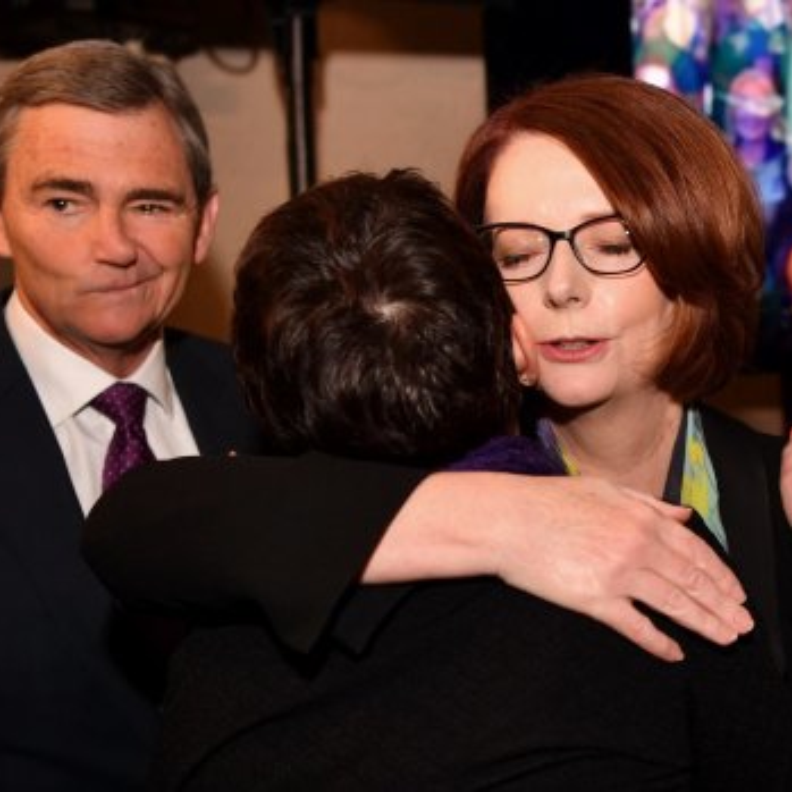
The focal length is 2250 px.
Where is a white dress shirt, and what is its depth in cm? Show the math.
Position in the image: (85, 386)
Endpoints: (5, 321), (194, 455)
Apparent size = √((194 - 5)² + (455 - 321)²) = 232 px
Real size ≈ 18.9 cm
Depth = focal length · real size / apparent size = 2250 · 18.9 / 232 = 183.3 cm
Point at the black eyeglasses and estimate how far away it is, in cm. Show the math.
Position in the image: (541, 246)
Endpoints: (489, 248), (636, 248)
Apparent size = 636 - 489 = 147 px
Real size ≈ 10.9 cm
Depth = focal length · real size / apparent size = 2250 · 10.9 / 147 = 166.8 cm
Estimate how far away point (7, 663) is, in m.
1.718
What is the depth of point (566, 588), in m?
1.330
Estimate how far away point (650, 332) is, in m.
1.698
